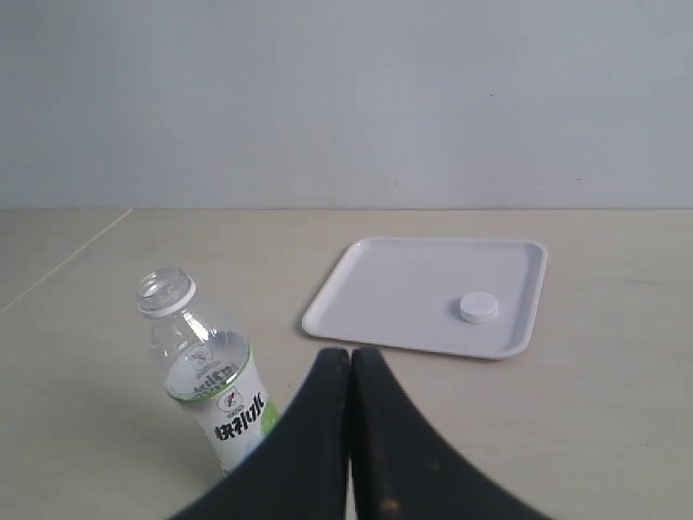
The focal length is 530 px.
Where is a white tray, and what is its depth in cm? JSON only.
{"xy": [393, 291], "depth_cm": 64.8}
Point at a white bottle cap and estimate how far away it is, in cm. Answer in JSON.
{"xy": [478, 306], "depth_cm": 57.8}
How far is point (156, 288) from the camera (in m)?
0.38
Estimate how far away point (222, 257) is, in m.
0.82
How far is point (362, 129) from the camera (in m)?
0.75
